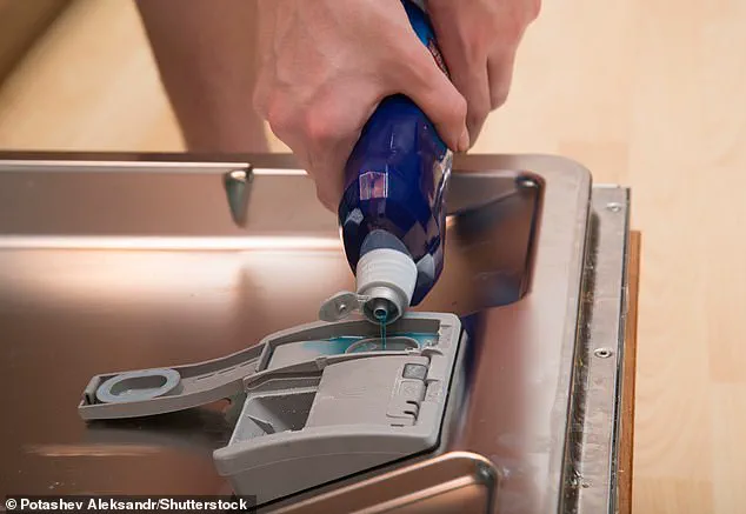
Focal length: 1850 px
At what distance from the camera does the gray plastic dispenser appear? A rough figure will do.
Approximately 0.99 m
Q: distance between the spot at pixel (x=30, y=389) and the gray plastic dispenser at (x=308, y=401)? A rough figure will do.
Approximately 0.20 m
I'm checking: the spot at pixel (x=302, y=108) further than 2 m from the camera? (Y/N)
N
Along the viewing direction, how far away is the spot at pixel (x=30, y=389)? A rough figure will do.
Approximately 1.09 m
